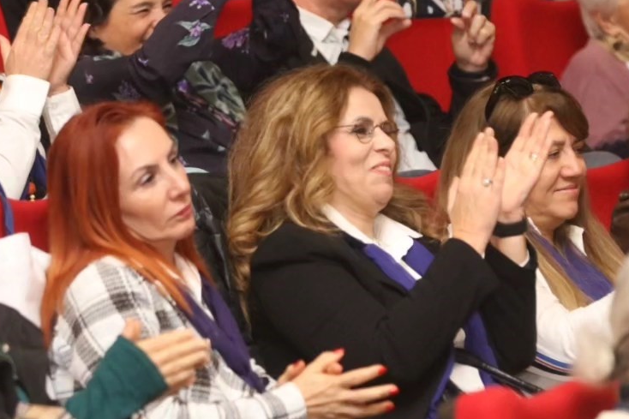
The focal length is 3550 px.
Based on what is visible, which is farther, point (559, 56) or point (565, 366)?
point (559, 56)

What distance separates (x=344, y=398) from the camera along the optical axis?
503 cm

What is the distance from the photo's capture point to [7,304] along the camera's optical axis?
4859 millimetres

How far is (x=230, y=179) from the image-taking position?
5857 millimetres

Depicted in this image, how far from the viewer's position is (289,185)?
5.67m

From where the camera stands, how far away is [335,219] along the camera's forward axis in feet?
18.5

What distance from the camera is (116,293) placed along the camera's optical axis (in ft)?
15.6

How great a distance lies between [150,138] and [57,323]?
35 centimetres

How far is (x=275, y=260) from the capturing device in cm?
541

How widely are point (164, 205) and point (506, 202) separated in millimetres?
696

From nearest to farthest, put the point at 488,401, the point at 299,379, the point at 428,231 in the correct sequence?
the point at 488,401 < the point at 299,379 < the point at 428,231

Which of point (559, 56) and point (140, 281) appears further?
point (559, 56)

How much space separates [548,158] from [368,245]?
631 millimetres

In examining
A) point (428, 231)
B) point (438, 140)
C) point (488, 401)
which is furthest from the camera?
point (438, 140)

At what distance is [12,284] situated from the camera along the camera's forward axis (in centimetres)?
487

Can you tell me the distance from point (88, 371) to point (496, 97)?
171cm

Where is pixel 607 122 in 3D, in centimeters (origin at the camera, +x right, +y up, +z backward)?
(63, 19, -766)

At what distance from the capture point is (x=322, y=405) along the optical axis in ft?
16.5

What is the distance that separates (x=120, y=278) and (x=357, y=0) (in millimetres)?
2861

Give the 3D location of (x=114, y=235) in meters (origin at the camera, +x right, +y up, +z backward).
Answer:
(-0.28, -0.04, -4.92)

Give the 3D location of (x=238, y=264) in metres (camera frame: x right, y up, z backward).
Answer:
(-0.12, -0.09, -5.59)

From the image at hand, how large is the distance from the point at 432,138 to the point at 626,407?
3323 millimetres

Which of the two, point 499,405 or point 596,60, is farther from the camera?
point 596,60
